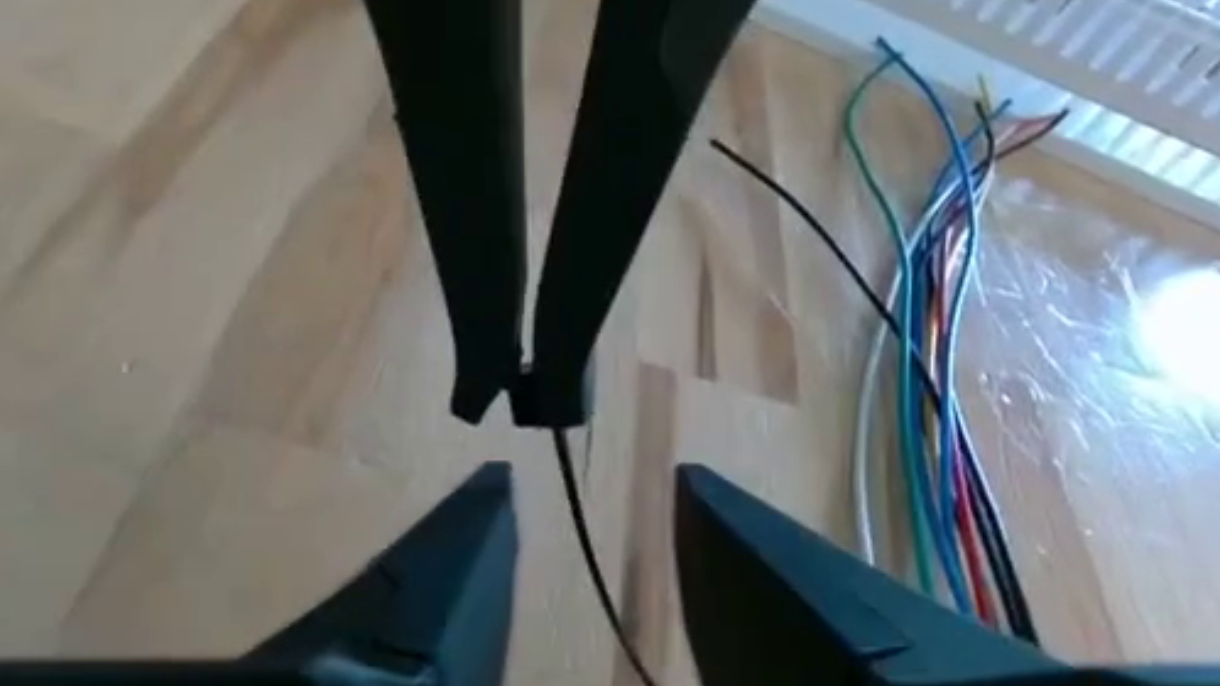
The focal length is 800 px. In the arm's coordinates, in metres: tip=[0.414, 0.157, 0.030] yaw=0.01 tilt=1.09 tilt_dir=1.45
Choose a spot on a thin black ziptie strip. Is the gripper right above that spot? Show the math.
Thin black ziptie strip: at (584, 523)
Where the gripper would land: (527, 630)
Offset right in the picture ≈ 0.011 m
Offset up in the picture ≈ 0.023 m
Picture right, in the arm's axes = (cos(yaw), sin(yaw)) = (cos(0.01), sin(0.01)) = (1.000, 0.010)
Picture up, in the arm's axes = (-sin(yaw), cos(yaw)) = (-0.010, 1.000)
Move = offset right * picture right + offset up * picture up = 0.011 * (1.000, 0.010) + 0.023 * (-0.010, 1.000) = (0.011, 0.023) m
Goal = tip + move = (0.414, 0.157) + (0.011, 0.023) = (0.425, 0.180) m
Length of the move = sqrt(0.011^2 + 0.023^2) = 0.025 m
Lined up (within 0.02 m)? 0.025 >= 0.02, so no
